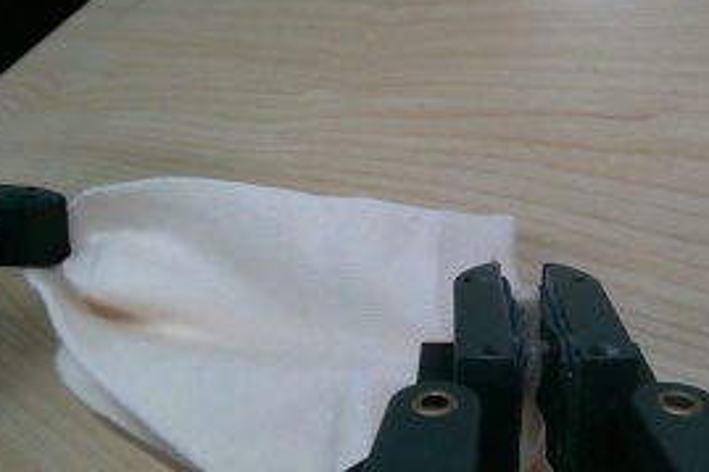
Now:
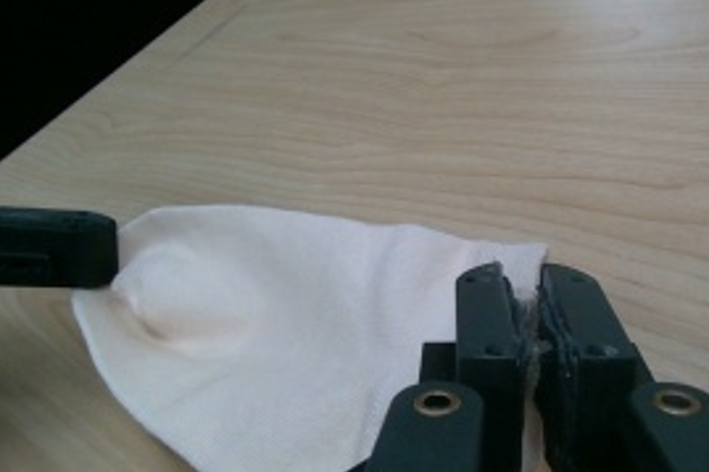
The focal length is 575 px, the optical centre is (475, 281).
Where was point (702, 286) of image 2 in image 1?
[671, 217]
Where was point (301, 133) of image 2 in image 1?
[253, 83]
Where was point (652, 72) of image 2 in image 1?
[618, 0]
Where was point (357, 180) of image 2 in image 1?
[311, 128]
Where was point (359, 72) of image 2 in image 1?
[313, 17]
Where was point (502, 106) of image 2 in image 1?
[461, 44]
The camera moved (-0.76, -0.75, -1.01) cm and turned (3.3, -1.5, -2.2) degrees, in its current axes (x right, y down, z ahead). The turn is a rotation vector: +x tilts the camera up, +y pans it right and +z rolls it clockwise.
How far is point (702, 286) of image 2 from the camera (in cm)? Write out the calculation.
In image 1: (671, 217)
Lens distortion: small
Without the rotation = (671, 217) rotated by (-3.3, 1.5, 2.2) degrees = (689, 258)
Disparity in y = 258 - 286 = -28 px
Pixels from centre = 258 - 281 = -23 px
Depth = (focal length * move down - pixels from centre * move ahead) / disparity = (575 * (-0.75) - (-23) * (-1.01)) / (-28) = (-431.25 - 23.23) / (-28) = -454.48 / (-28) = 16.2 cm
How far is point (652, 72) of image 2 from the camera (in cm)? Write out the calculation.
In image 1: (618, 0)
Lens distortion: small
Without the rotation = (618, 0) rotated by (-3.3, 1.5, 2.2) degrees = (640, 44)
Disparity in y = 44 - 72 = -28 px
Pixels from centre = 44 - 281 = -237 px
Depth = (focal length * move down - pixels from centre * move ahead) / disparity = (575 * (-0.75) - (-237) * (-1.01)) / (-28) = (-431.25 - 239.37) / (-28) = -670.62 / (-28) = 24.0 cm
